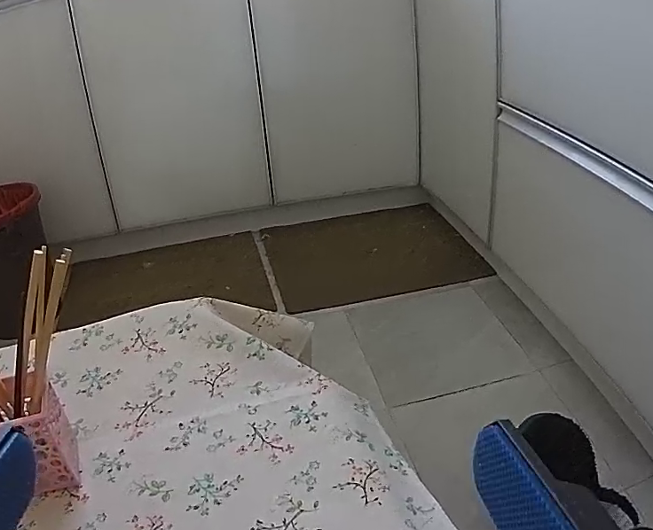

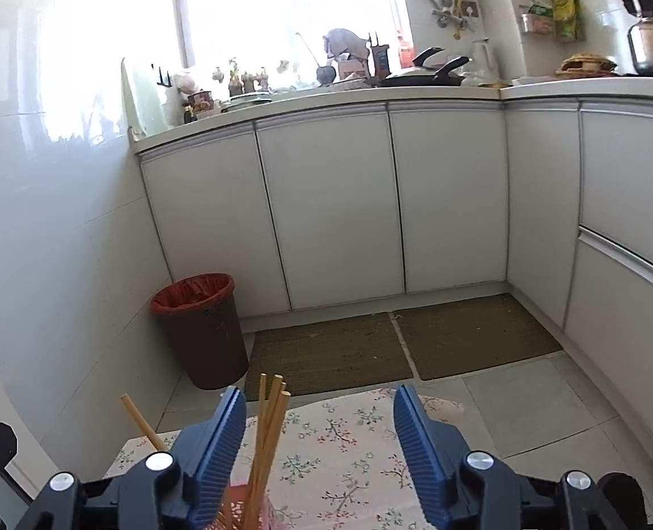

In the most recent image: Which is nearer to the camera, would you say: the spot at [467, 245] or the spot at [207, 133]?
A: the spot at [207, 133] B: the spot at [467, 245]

A

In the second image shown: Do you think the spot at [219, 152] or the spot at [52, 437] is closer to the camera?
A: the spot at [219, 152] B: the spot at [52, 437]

B

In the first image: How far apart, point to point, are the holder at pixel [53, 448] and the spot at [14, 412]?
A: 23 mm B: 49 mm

B

